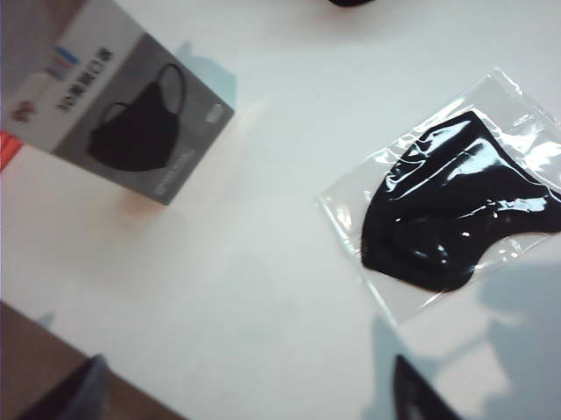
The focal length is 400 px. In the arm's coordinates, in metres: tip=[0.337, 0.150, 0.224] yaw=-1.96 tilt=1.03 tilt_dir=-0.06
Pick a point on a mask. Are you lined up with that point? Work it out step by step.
Mask: pixel (457, 215)
Where the gripper would land if it went straight down: (421, 374)
Offset right in the image ≈ 0.035 m
Offset up in the image ≈ 0.099 m
Image right, in the arm's axes = (cos(yaw), sin(yaw)) = (cos(-1.96), sin(-1.96)) = (-0.379, -0.925)
Image up, in the arm's axes = (-sin(yaw), cos(yaw)) = (0.925, -0.379)
Move = offset right × image right + offset up × image up = 0.035 × (-0.379, -0.925) + 0.099 × (0.925, -0.379) = (0.078, -0.070) m
Goal = tip + move = (0.337, 0.150) + (0.078, -0.070) = (0.415, 0.080) m
Distance to move = √(0.078² + (-0.070)²) = 0.105 m
Lined up (within 0.02 m)? 0.105 ≥ 0.02, so no
